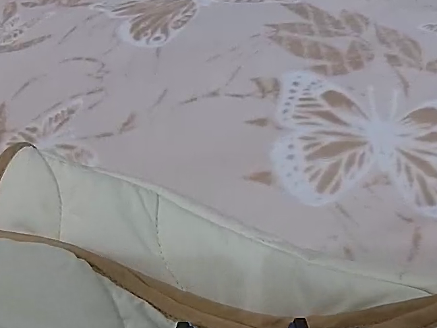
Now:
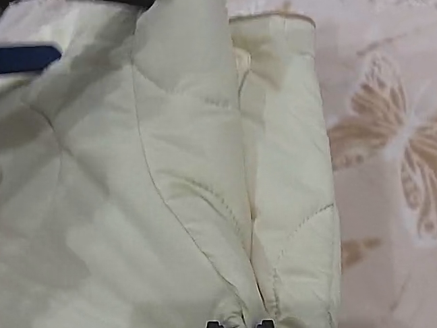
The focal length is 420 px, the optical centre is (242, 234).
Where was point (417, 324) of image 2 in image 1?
out of view
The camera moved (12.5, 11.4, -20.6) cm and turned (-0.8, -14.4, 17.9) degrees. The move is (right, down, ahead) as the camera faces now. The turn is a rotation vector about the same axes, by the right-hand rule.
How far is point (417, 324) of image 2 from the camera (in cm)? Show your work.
In image 1: out of view, so can't triangulate
Depth by eye ~ 16.4 cm
